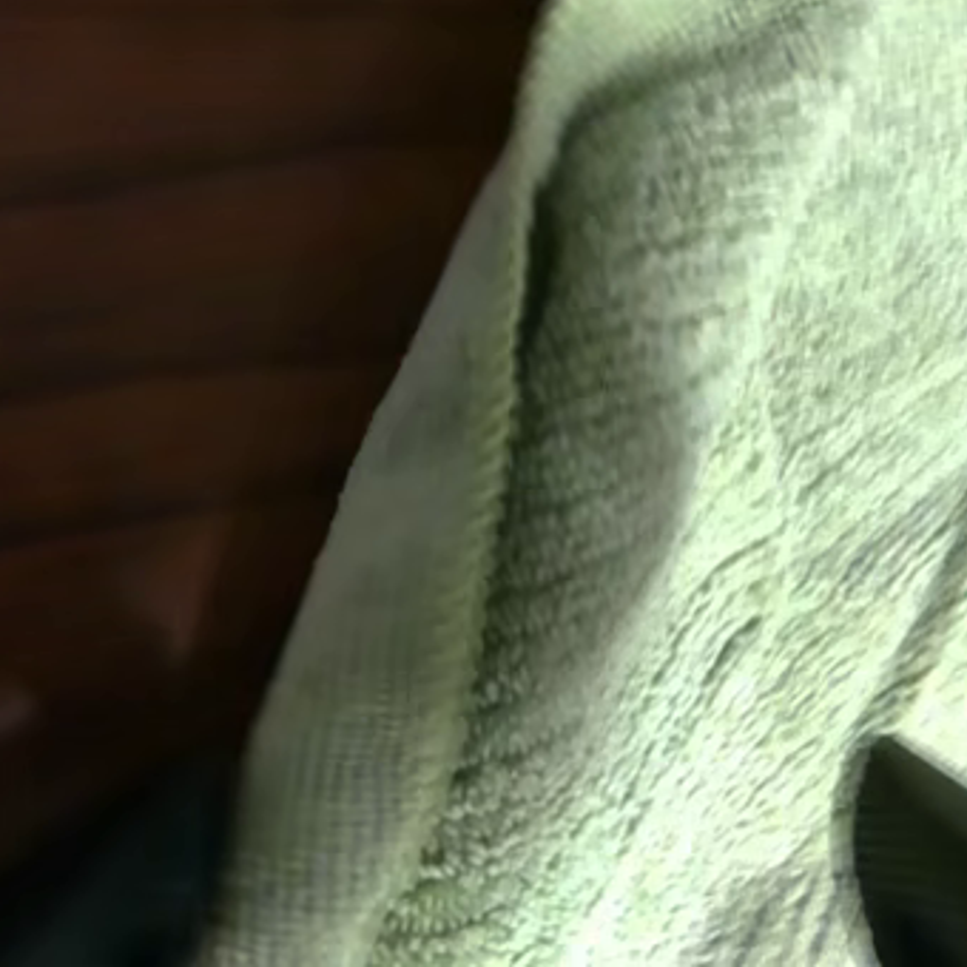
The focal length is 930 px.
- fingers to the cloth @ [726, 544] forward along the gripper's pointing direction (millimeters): 54
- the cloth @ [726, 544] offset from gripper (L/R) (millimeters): right by 34
